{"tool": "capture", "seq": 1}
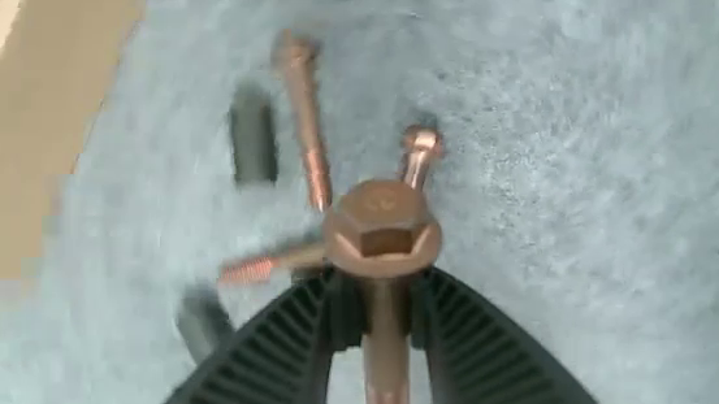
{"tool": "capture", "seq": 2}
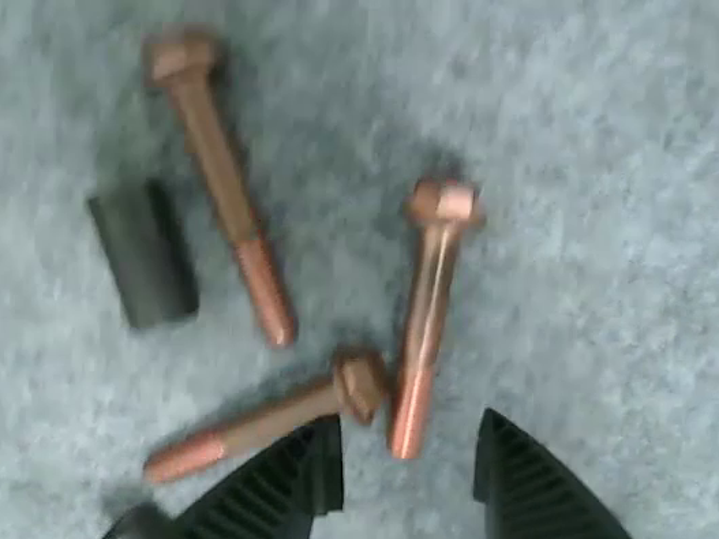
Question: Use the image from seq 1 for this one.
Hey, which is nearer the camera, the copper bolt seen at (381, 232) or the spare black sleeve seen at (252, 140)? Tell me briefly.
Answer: The copper bolt, I think.

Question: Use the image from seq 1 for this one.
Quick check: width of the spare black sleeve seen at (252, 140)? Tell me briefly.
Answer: Best guess: 0.018 m.

